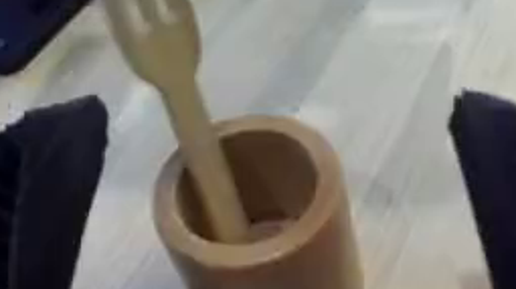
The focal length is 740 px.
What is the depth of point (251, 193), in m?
0.249
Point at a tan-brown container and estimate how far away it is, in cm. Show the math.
Position in the image: (274, 285)
Opposite edges: (175, 262), (351, 223)
Apparent size = √((351 - 175)² + (262 - 223)²) = 180 px
Actual size ≈ 5.2 cm
Distance = focal length · actual size / apparent size = 740 · 5.2 / 180 = 21.4 cm
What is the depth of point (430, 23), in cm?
34.5
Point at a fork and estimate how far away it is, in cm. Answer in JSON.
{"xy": [160, 43], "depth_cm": 20.4}
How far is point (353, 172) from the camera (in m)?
0.288
